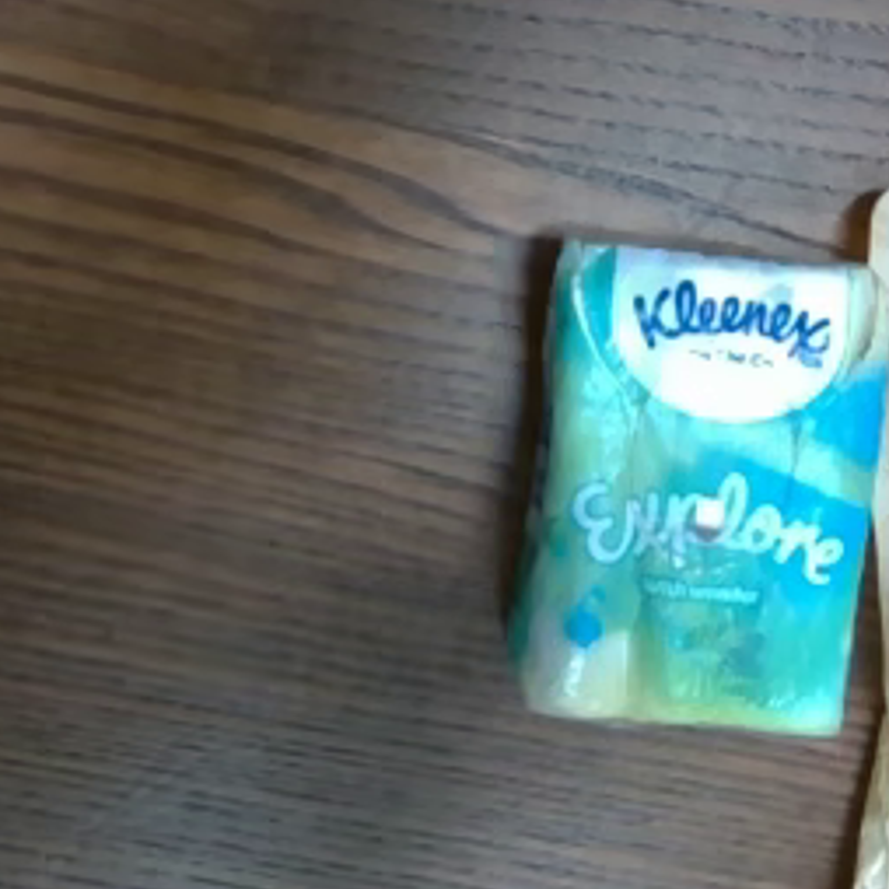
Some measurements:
- the pale green packet seen at [715, 355] grip opening: 5.1 cm
- the pale green packet seen at [715, 355] overall length: 7.2 cm
- the pale green packet seen at [715, 355] depth estimate: 17.0 cm
